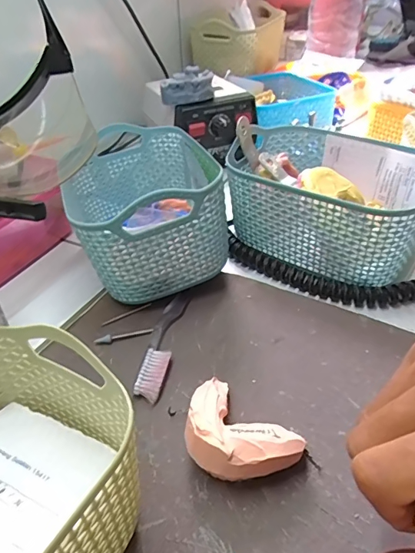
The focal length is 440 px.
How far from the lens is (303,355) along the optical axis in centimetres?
30.5

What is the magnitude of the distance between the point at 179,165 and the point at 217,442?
289mm

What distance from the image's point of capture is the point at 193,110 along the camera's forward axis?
491 mm

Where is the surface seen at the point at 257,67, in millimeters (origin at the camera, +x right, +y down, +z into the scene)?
(83, -344, 720)

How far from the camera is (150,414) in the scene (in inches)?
10.64

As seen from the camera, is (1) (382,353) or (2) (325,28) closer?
(1) (382,353)

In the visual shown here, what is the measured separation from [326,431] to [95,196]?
11.97 inches

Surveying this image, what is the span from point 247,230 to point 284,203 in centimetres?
5.6

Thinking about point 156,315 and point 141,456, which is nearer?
point 141,456

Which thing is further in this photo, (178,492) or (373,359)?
(373,359)

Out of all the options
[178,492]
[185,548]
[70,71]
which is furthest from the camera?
[70,71]

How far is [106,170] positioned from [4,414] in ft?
0.861

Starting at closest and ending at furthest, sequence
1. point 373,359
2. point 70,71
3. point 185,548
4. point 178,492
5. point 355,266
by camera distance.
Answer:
1. point 185,548
2. point 178,492
3. point 373,359
4. point 355,266
5. point 70,71

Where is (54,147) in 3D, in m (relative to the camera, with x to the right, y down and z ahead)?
(-0.149, -0.126, 0.426)

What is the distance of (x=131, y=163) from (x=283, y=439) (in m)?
0.307

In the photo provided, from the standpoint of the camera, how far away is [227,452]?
218mm

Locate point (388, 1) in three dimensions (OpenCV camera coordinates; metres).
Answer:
(0.504, -0.768, 1.215)

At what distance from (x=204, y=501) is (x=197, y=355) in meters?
0.100

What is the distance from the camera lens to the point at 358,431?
0.576ft

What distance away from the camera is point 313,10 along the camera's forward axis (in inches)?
28.52

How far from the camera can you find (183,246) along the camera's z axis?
315mm

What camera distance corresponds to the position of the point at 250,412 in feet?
0.887

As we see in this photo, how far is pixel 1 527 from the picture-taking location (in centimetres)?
18.3
